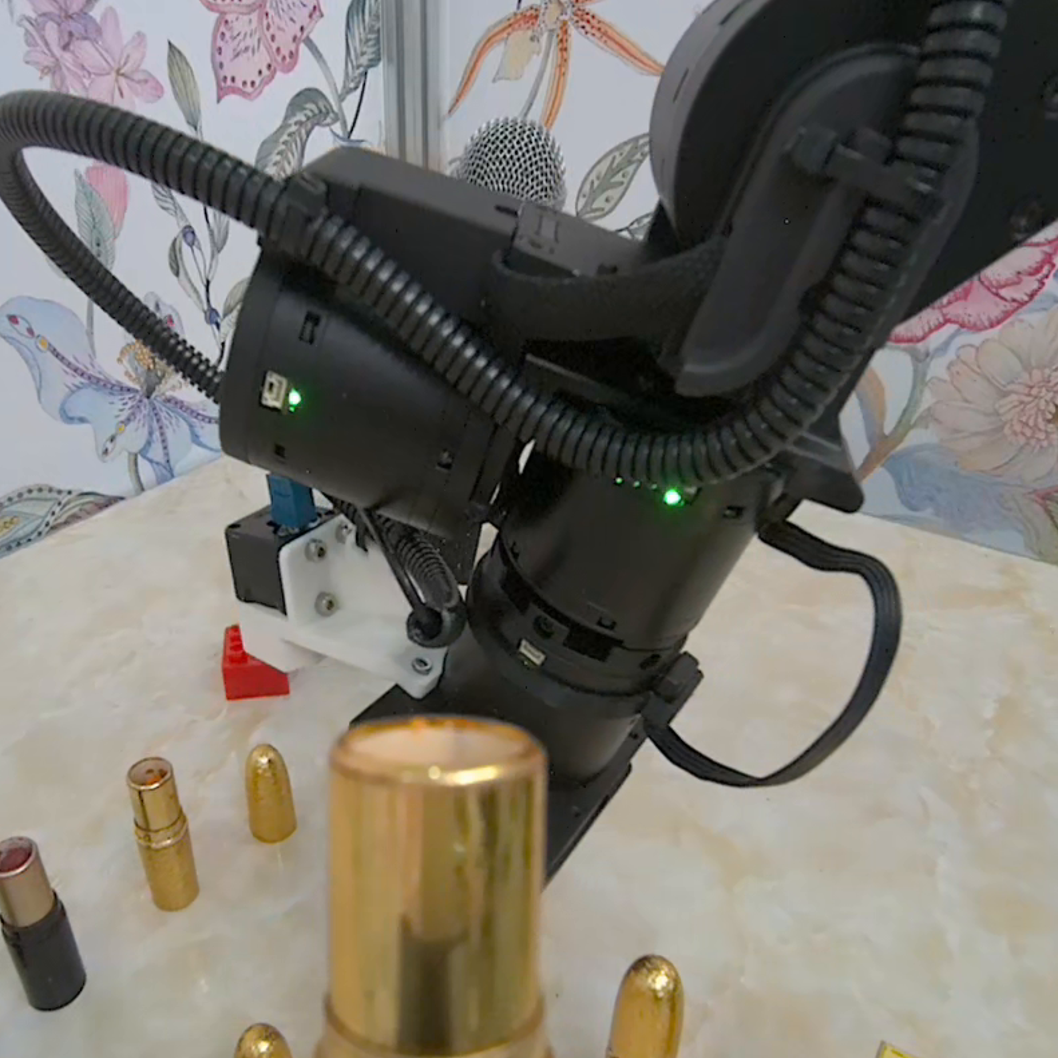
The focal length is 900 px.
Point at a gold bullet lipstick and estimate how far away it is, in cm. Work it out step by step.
Location: (165, 841)
Opposite edges: (143, 759), (180, 908)
Size in pixels = √((180 - 143)² + (908 - 759)²) = 154 px
Real size ≈ 6.0 cm
Depth = focal length × real size / size in pixels = 900 × 6.0 / 154 = 35.1 cm
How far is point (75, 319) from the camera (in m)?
0.610
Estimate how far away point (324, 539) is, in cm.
28.4
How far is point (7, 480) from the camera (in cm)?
60.7
